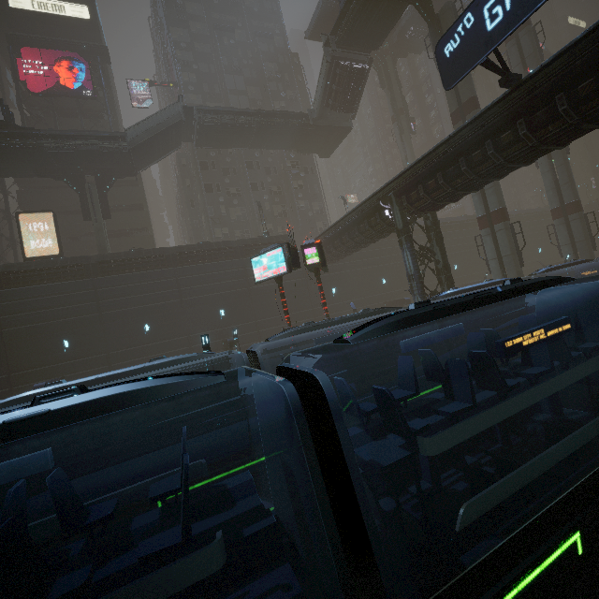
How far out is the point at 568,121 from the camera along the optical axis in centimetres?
1080

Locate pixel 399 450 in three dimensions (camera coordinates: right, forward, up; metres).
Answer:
(1.46, 4.38, -2.21)

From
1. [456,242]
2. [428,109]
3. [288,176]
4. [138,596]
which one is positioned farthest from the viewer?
[428,109]

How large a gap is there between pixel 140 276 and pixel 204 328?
667cm

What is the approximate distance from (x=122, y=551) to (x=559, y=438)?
7.36 meters

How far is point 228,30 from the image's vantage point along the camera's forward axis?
4159 cm

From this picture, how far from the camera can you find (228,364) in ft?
85.4

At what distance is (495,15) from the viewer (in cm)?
993

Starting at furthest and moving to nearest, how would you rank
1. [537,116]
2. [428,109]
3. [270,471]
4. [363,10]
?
[428,109] > [363,10] > [537,116] > [270,471]

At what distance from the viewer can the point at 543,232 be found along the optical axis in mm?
46406

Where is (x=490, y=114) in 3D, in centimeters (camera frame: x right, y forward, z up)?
(813, 1273, 785)

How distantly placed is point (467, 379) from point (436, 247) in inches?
685

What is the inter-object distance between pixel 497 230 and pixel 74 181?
36.3 metres

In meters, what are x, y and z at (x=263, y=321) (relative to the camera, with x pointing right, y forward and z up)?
(-3.38, 28.11, -2.06)

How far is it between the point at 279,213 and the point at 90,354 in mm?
28968

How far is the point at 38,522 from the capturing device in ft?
13.2

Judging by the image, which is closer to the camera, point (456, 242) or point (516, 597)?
point (516, 597)

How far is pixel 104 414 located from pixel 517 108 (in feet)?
53.0

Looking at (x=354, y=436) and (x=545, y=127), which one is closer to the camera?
(x=354, y=436)

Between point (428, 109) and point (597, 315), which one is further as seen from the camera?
point (428, 109)

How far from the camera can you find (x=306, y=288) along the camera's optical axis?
3044 cm

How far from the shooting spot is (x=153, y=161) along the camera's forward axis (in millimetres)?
31344

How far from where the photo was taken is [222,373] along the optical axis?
12.9 feet
